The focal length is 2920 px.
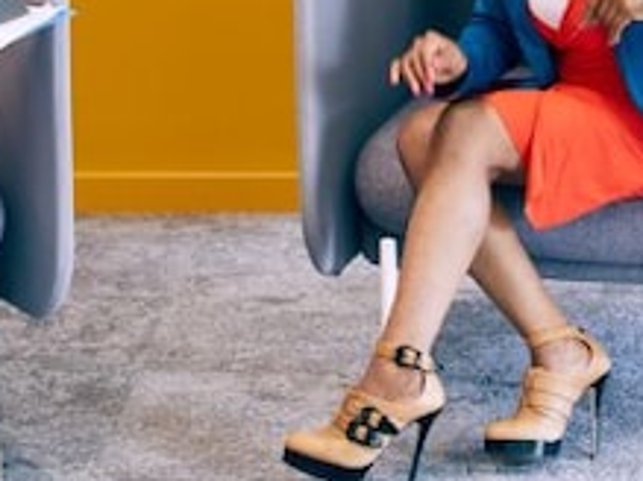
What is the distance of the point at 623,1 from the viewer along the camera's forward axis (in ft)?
11.6

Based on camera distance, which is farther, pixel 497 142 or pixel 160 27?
pixel 160 27

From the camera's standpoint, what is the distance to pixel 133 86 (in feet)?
17.5

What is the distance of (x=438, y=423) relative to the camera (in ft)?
12.7

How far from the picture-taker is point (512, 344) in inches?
167

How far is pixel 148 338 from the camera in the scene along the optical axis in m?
4.34

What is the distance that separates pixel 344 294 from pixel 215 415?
2.44 feet

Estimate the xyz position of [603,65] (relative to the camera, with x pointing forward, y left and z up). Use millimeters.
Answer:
(3705, -357, 221)

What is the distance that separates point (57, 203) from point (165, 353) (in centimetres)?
67

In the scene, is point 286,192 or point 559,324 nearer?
point 559,324

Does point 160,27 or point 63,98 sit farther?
point 160,27

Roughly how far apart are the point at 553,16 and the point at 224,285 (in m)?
1.14

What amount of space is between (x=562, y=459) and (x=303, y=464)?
1.16 feet

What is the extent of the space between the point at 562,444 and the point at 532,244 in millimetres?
263

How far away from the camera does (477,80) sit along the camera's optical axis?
3.75 m

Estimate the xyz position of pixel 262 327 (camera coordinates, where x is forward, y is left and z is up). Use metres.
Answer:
(4.40, 0.09, -0.13)

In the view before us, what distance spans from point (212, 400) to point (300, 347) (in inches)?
12.6

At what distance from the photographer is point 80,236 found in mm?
5138

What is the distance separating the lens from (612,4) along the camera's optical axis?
11.7ft

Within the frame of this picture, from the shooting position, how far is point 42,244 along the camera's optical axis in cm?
365

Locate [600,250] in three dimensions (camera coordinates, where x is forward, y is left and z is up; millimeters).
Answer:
(3651, -347, -12)
